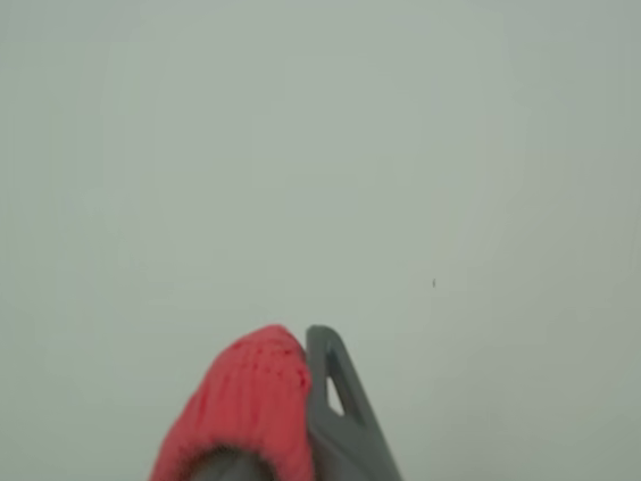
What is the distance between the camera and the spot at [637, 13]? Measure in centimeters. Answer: 55
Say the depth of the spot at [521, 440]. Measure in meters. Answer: 0.64
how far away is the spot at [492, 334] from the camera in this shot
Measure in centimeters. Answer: 61
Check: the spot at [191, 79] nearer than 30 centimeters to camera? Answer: no
